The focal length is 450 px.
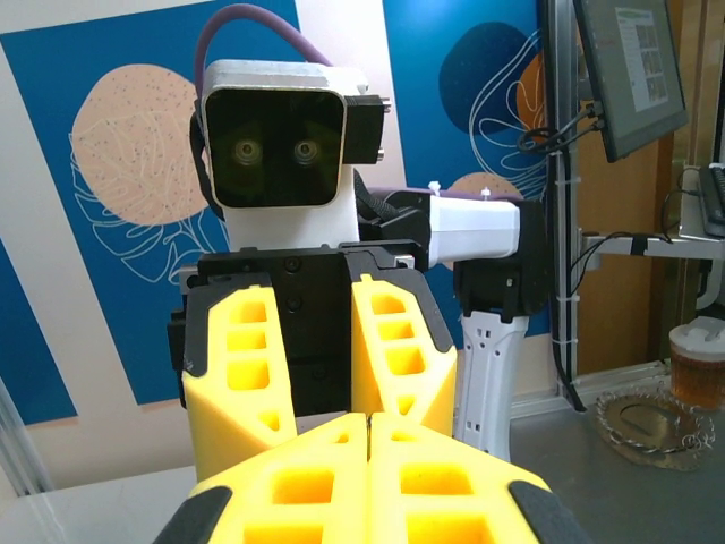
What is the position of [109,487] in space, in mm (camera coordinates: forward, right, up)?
(803, -462, -394)

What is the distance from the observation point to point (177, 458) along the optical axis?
2.807 ft

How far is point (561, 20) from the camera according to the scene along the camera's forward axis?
62.4cm

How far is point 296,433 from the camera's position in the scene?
4.00 inches

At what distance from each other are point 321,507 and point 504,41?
0.735 meters

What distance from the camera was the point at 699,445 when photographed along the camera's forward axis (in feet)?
2.194

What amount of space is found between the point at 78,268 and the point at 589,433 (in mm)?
893

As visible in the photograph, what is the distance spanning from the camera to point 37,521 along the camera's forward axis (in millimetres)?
756

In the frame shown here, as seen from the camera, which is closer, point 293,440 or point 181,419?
point 293,440

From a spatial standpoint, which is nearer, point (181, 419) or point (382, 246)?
point (382, 246)

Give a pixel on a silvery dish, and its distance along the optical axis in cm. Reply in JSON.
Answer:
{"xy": [651, 422], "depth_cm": 72.9}

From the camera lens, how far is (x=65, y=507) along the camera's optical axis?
0.775 m

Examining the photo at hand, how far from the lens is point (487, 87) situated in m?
0.676

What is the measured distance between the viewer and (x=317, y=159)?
0.470 ft

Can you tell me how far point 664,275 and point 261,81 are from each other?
115.5cm

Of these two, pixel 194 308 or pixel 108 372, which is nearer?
pixel 194 308

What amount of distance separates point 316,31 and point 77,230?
1.594ft

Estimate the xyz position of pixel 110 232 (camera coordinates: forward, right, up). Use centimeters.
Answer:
(71.2, -40.7, 6.2)

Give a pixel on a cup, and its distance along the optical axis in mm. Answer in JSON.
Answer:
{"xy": [697, 366], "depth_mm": 721}
